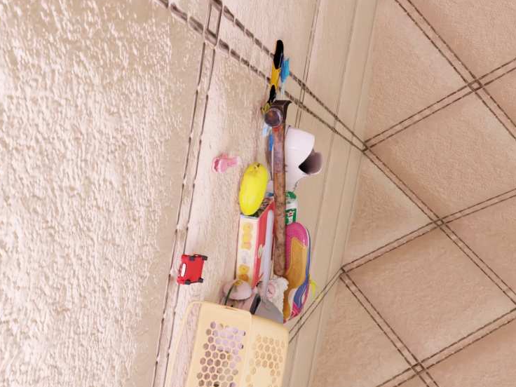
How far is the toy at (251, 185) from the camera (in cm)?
110.8
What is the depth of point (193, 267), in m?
0.857
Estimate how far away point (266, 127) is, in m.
1.218
